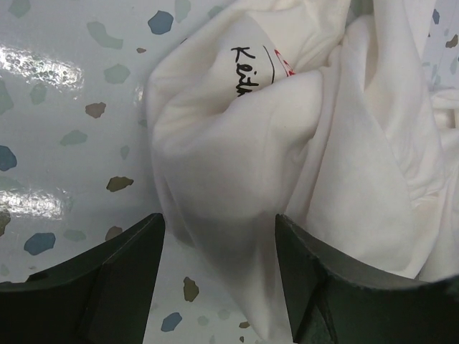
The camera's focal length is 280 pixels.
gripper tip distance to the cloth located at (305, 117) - 2.8 in
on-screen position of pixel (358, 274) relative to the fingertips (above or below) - below
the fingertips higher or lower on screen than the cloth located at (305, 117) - lower
